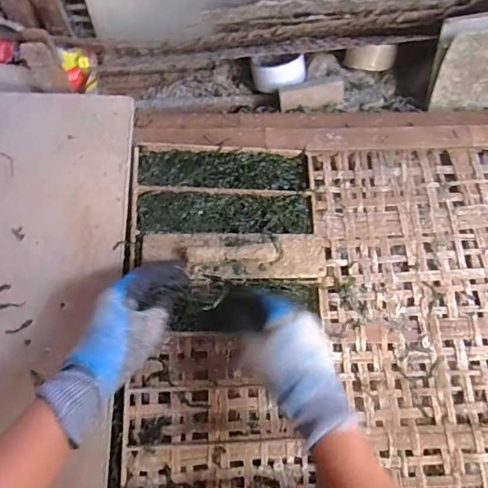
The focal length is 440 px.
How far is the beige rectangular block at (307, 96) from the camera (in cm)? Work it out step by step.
Edge pixels: (279, 100), (344, 89)
Actual span ~ 10.1 cm
Apparent span = sqrt((344 - 279)**2 + (100 - 89)**2) = 66 px
Distance = focal length * actual span / apparent span = 440 * 10.1 / 66 = 67.3 cm
